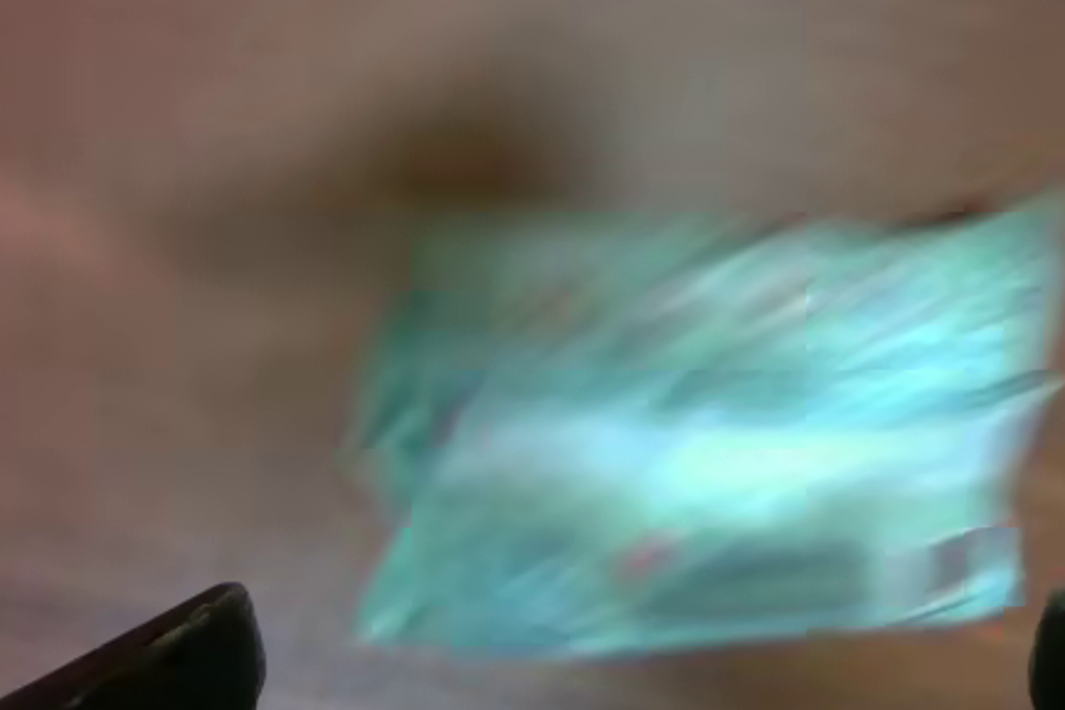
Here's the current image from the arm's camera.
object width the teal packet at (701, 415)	3.4 in
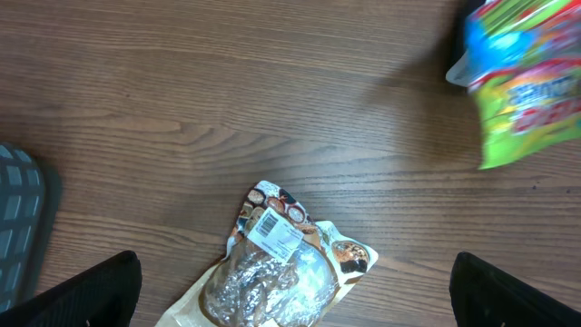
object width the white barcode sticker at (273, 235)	1.9 in
